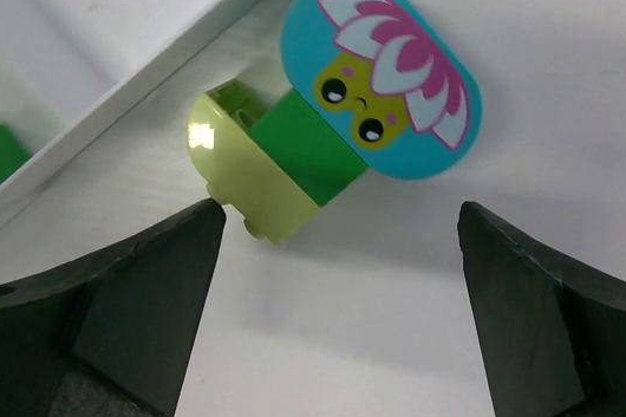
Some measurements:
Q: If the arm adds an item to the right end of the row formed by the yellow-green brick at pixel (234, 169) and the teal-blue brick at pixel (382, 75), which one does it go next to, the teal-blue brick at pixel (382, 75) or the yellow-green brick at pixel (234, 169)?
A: The teal-blue brick
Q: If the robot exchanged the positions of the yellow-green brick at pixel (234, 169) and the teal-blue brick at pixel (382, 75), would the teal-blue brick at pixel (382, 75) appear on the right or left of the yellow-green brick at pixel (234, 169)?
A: Left
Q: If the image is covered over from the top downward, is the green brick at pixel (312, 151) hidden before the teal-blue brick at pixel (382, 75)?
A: No
